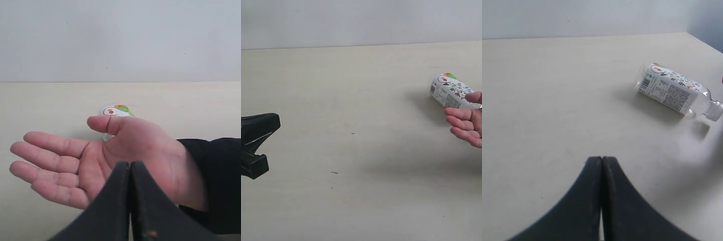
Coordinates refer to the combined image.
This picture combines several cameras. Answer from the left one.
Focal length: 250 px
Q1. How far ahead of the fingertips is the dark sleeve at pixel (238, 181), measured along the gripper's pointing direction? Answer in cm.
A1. 7 cm

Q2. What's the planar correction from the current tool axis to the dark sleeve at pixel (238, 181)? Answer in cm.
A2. right 9 cm, down 5 cm

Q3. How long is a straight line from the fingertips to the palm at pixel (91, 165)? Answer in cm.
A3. 12 cm

